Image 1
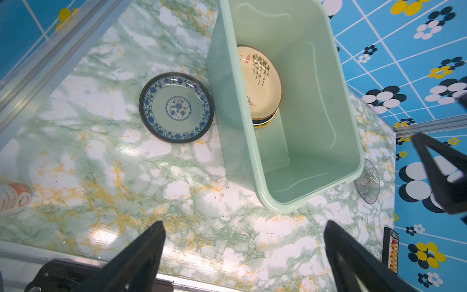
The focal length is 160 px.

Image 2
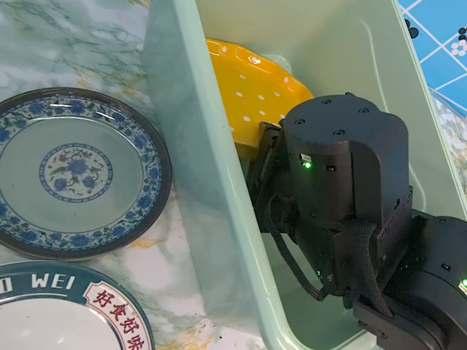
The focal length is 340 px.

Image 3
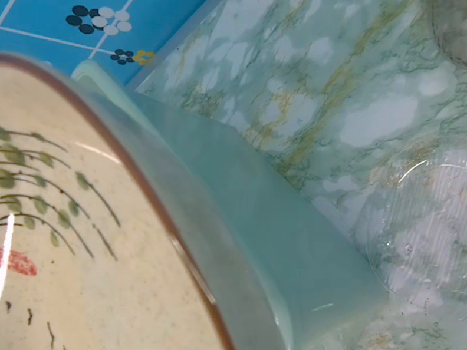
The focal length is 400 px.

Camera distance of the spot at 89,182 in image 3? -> That's 12.7 centimetres.
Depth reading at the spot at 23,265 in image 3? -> It's 16.0 centimetres away.
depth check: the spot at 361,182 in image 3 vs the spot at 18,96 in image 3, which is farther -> I think the spot at 361,182 in image 3.
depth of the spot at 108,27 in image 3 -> Close to 65.4 centimetres.
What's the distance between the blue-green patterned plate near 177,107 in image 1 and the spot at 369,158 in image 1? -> Somewhere around 76.6 centimetres.
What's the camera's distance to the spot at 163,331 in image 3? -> Around 12.4 centimetres.
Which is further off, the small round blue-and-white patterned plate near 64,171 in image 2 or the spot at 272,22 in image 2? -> The more distant is the spot at 272,22 in image 2.
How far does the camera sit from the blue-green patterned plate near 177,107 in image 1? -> The camera is 36.9 centimetres from the blue-green patterned plate near 177,107 in image 1.
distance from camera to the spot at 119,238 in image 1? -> Estimated at 29.3 centimetres.
